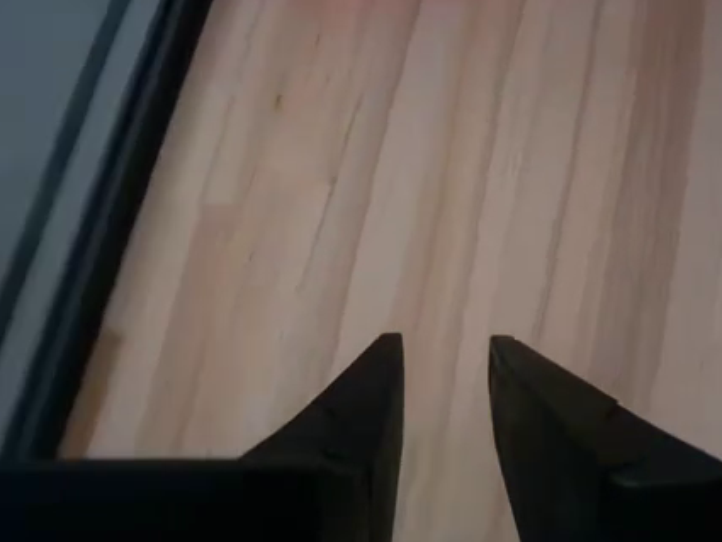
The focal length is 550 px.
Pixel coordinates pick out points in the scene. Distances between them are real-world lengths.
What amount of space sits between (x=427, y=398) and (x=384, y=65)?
0.174m

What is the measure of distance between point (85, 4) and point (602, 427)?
403 millimetres

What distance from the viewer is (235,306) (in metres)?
0.284

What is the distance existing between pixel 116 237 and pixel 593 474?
11.67 inches

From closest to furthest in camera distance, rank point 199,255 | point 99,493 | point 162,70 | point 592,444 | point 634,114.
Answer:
point 99,493, point 592,444, point 634,114, point 199,255, point 162,70

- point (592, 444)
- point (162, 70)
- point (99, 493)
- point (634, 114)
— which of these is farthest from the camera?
point (162, 70)

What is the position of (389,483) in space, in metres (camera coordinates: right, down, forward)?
(0.004, 0.030, 0.078)

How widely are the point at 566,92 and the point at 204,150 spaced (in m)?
0.195

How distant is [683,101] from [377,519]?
252 mm

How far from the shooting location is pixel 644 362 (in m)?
0.219

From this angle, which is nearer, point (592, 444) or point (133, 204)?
point (592, 444)

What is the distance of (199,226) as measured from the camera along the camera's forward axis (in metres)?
0.302

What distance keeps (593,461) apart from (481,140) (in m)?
0.224

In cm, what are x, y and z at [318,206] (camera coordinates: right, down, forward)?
(-2.1, -3.3, 28.4)

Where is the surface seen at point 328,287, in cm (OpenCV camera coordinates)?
(-1.5, 0.8, 27.1)

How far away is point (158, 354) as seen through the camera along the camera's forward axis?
290 mm

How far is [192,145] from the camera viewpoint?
31.8 cm

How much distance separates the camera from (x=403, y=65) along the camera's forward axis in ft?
0.949

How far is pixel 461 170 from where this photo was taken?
26.5 cm

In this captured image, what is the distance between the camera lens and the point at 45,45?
0.363 meters

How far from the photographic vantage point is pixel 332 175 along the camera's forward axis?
11.25 inches

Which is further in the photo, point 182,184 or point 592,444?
point 182,184
